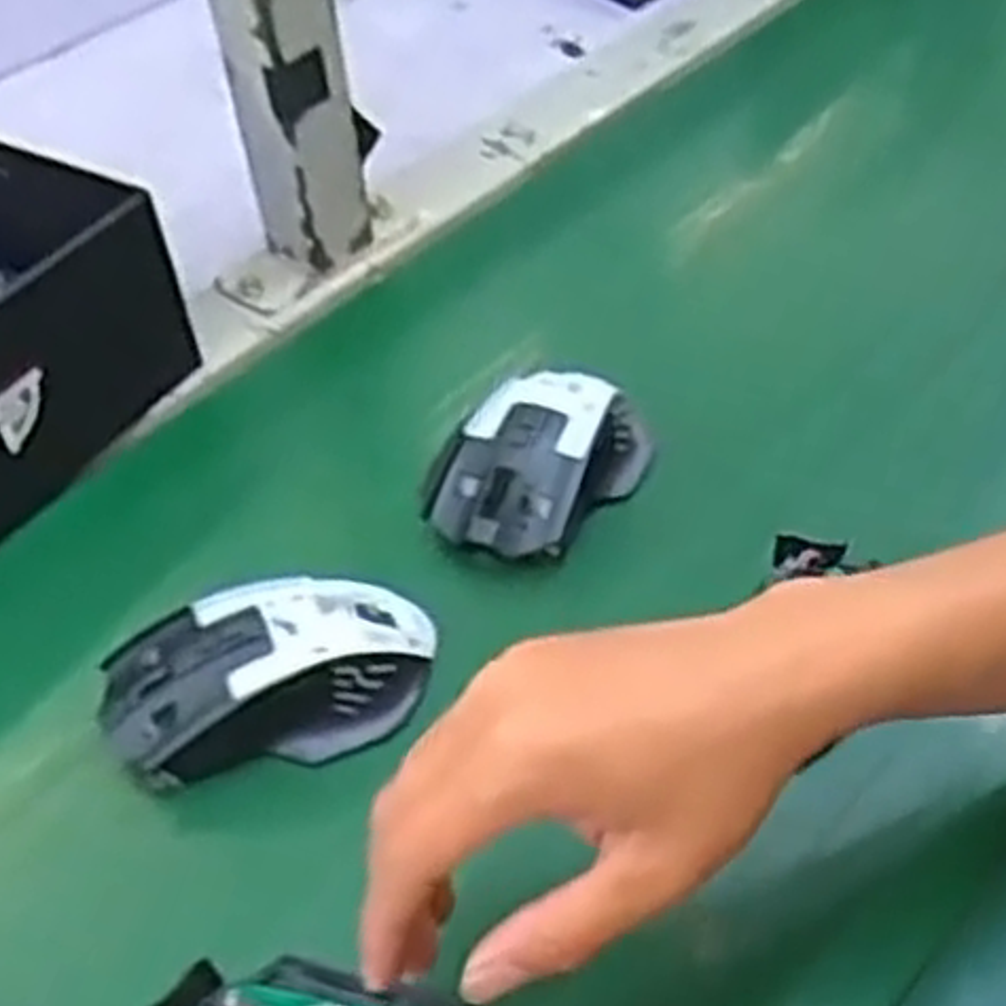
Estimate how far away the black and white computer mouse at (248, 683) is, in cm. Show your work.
Edges: (98, 704), (436, 649)
True span ≈ 12.1 cm
Span in the image = √((436 - 98)² + (704 - 649)²) = 342 px
Focal length ≈ 1450 px
Distance = focal length · true span / span in the image = 1450 · 12.1 / 342 = 51.3 cm
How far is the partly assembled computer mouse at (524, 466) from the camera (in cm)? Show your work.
Edges: (446, 544), (622, 391)
True span ≈ 9.6 cm
Span in the image = √((622 - 446)² + (544 - 391)²) = 233 px
Distance = focal length · true span / span in the image = 1450 · 9.6 / 233 = 59.7 cm
